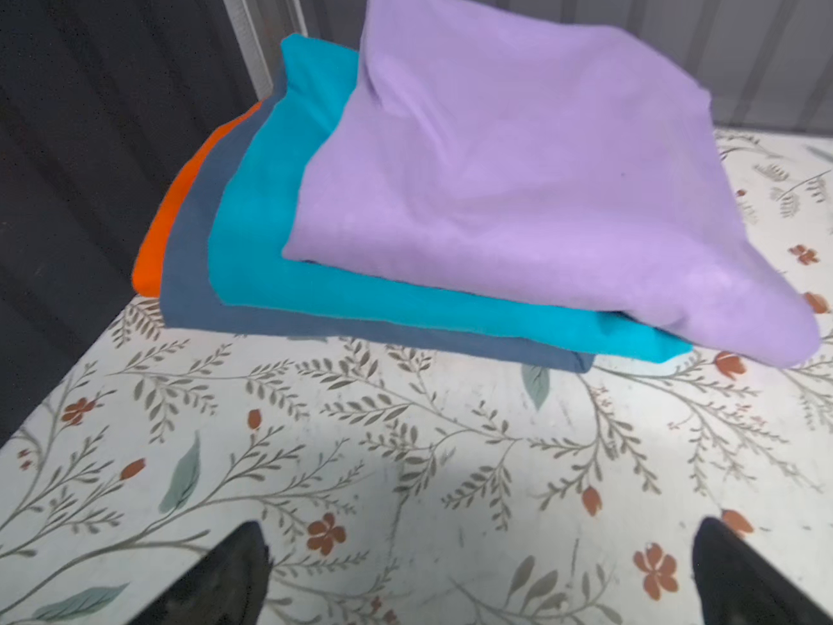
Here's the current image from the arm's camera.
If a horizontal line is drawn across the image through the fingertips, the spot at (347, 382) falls above it.
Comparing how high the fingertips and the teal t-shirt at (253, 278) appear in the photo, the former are lower.
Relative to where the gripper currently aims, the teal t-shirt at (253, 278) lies 88 mm to the left and 17 mm up.
